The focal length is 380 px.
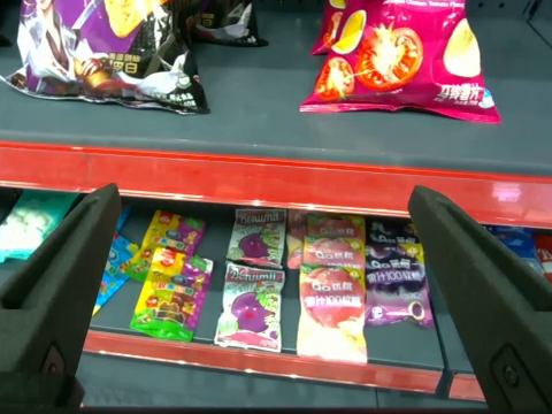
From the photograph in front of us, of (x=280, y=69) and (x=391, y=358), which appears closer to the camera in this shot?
(x=280, y=69)

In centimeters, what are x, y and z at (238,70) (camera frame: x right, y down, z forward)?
(-3.9, -14.0, 38.7)

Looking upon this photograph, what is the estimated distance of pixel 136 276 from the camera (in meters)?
0.673

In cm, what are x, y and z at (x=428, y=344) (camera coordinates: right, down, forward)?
(24.4, 22.2, 62.6)

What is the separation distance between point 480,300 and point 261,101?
0.284 metres

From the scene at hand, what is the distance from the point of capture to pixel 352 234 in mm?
728

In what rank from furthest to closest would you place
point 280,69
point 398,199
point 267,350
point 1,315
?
point 267,350 > point 280,69 > point 398,199 > point 1,315

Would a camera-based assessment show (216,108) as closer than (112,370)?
Yes

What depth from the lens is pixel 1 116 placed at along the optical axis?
1.054 ft

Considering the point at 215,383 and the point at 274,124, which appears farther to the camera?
the point at 215,383

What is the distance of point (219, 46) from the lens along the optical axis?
42.2 centimetres

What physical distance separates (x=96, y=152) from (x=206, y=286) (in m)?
0.409

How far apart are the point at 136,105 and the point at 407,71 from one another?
23.0 cm

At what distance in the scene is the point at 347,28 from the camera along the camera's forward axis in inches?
13.02

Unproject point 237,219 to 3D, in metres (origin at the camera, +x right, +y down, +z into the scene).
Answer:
(-0.079, 0.025, 0.760)

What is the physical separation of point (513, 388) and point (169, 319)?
58.9 centimetres

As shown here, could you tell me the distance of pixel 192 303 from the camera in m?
0.637

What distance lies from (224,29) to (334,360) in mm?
495

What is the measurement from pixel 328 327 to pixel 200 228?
30.9cm

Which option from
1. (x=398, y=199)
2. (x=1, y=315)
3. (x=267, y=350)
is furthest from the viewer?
(x=267, y=350)

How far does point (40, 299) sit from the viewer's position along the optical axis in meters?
0.076

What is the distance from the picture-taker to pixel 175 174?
29.7 centimetres

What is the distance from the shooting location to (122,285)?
2.176 feet
